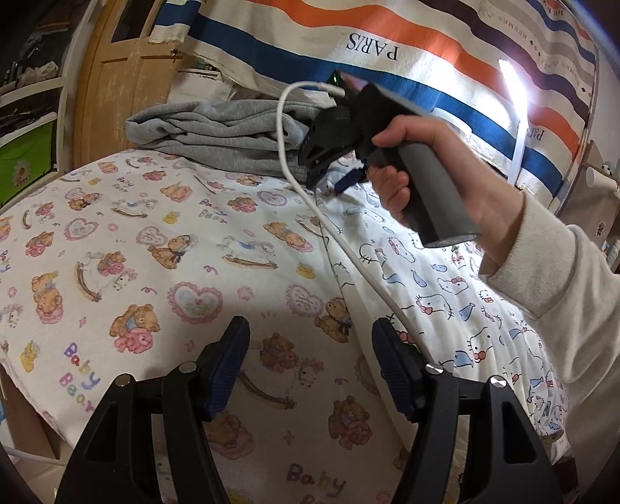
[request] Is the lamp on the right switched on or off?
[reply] The lamp is switched on.
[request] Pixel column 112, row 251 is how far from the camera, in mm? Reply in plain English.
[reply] Around 136 millimeters.
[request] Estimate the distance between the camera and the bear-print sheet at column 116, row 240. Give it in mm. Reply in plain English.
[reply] It's about 145 millimeters away.
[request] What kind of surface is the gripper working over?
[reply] It's over a bed covered with a white sheet printed with teddy bears and hearts.
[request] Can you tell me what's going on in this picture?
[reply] A hand in a light-coloured sleeve holds a dark grey gripper-like device with a white cable over a bed covered in printed fabric, with black gripper jaws in the foreground.
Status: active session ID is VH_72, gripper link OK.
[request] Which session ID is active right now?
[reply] The active session ID is VH_72.
